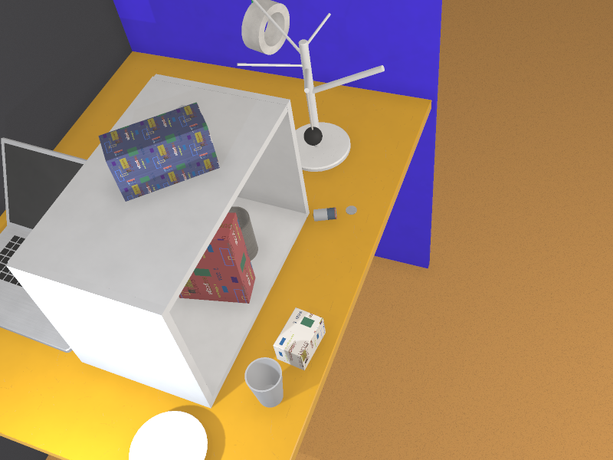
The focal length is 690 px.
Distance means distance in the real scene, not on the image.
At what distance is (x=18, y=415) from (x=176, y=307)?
1.178 ft

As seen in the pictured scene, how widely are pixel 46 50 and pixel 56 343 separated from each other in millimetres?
729

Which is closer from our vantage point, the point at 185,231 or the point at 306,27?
the point at 185,231

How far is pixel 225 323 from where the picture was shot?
137.2cm

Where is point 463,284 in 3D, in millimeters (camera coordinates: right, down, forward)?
(510, 178, 2244)

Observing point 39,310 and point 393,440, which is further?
point 393,440

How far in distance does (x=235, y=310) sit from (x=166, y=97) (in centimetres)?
44.0

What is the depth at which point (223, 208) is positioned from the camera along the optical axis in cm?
113.7

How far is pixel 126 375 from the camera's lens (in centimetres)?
132.5

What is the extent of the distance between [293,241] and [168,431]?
0.473 meters

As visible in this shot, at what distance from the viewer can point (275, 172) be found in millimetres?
1451

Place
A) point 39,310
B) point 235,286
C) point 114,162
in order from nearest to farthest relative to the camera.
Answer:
1. point 114,162
2. point 235,286
3. point 39,310

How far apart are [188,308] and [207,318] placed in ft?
0.158

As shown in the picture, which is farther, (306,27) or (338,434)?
(338,434)

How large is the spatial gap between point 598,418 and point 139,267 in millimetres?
1447

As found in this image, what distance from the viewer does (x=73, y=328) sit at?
4.033ft

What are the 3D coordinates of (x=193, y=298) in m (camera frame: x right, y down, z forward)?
(-0.232, 0.141, 1.414)

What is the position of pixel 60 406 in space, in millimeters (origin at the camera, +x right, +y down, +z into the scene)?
(-469, 337, 1317)

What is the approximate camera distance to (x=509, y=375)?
2.035 meters

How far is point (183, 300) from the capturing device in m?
1.417

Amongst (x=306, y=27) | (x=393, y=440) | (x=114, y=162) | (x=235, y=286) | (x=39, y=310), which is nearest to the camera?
(x=114, y=162)

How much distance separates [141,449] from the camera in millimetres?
1233

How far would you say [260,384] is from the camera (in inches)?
50.35
